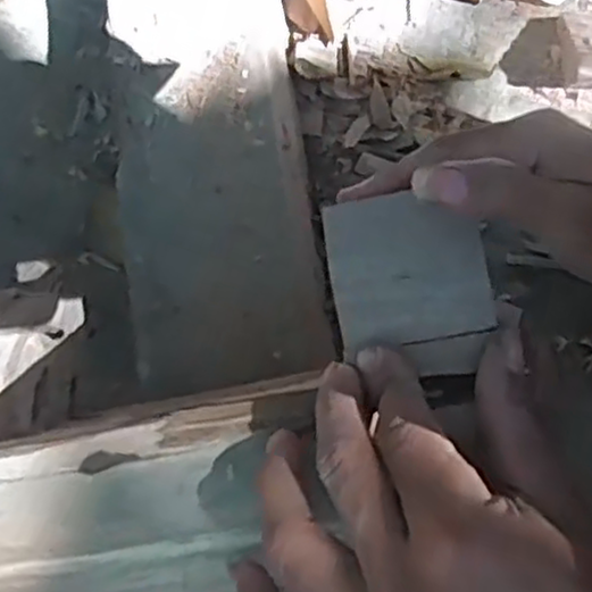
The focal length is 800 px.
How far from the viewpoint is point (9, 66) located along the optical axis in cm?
70.0

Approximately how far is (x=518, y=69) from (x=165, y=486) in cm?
44.3

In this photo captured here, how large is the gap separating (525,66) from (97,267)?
38.5 cm

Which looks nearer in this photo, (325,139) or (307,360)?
(307,360)

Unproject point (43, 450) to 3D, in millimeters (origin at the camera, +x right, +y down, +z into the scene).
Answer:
(-93, 55, 340)

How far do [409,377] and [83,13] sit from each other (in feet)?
1.747

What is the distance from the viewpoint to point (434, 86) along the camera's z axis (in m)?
0.624

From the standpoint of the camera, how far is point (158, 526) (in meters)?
0.332

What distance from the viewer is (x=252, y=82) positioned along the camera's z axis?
20.09 inches

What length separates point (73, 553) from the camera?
33.7 centimetres

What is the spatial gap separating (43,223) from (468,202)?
484mm

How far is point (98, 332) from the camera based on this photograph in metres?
0.690

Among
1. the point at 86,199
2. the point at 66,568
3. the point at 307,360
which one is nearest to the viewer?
the point at 66,568

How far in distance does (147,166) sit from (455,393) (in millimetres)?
282

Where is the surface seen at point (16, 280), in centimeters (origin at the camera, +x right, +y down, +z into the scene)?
(-21.8, -1.9, 68.6)

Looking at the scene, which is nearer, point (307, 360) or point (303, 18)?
point (307, 360)

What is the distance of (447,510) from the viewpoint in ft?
0.799

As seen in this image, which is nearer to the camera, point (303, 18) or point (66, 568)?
point (66, 568)

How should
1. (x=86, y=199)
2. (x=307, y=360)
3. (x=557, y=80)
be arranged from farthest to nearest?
(x=86, y=199), (x=557, y=80), (x=307, y=360)

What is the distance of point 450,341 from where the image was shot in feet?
1.018

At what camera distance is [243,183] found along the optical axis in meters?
0.508

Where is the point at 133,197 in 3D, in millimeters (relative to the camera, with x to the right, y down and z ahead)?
(-99, -65, 515)

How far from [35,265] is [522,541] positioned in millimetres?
529
